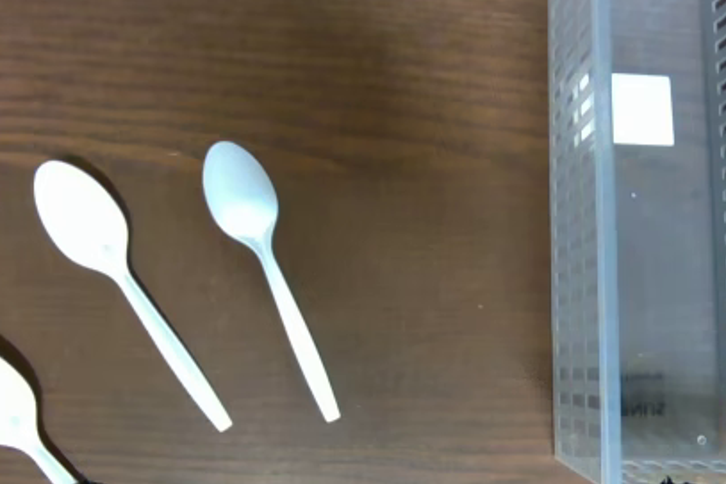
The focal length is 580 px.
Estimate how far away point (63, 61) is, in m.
0.323
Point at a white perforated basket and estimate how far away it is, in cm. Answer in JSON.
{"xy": [719, 388], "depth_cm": 34.1}
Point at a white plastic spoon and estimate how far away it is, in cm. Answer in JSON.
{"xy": [84, 222], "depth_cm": 30.7}
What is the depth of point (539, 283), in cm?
33.9
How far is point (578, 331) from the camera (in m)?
0.286
